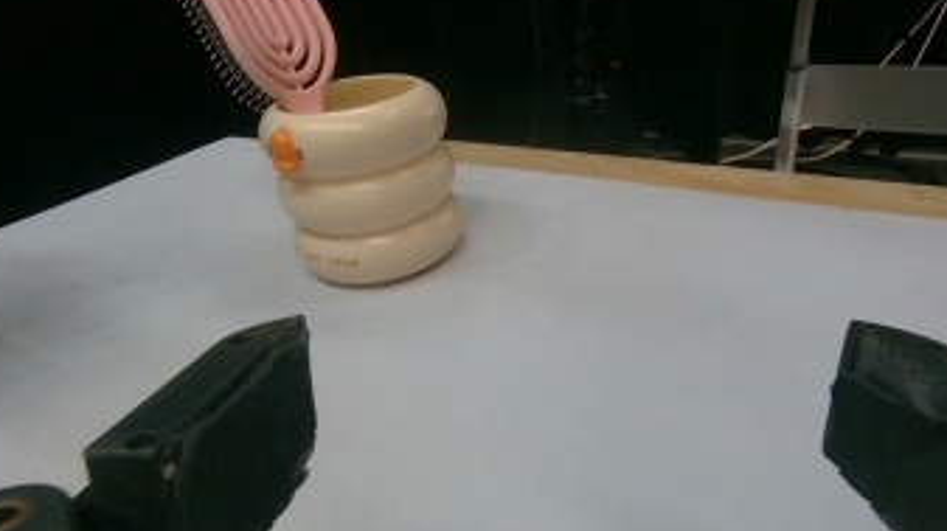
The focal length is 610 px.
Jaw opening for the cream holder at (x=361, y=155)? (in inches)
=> 3.8 in wide.
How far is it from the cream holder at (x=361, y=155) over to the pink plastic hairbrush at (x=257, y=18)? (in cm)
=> My estimate is 8.9 cm.
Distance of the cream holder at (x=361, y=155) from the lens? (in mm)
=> It's roughly 305 mm from the lens.
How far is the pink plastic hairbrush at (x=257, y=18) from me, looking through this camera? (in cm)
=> 30.8 cm.
